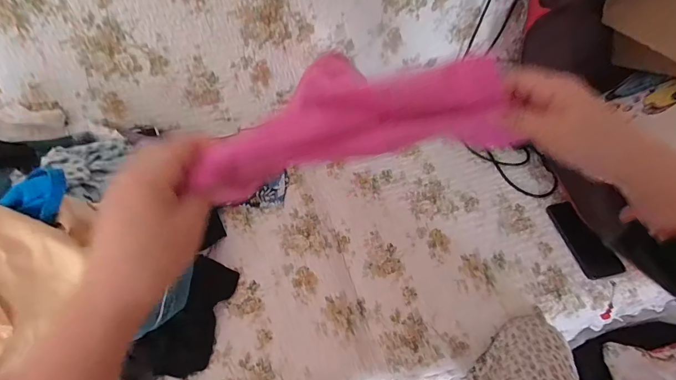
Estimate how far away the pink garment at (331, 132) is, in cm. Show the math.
Endpoints: (198, 163), (507, 98)
Actual size: about 26.1 cm
Size in pixels = sqrt((507 - 198)^2 + (163 - 98)^2) = 316 px
Focal length: about 360 px
Depth = focal length * actual size / size in pixels = 360 * 26.1 / 316 = 29.7 cm
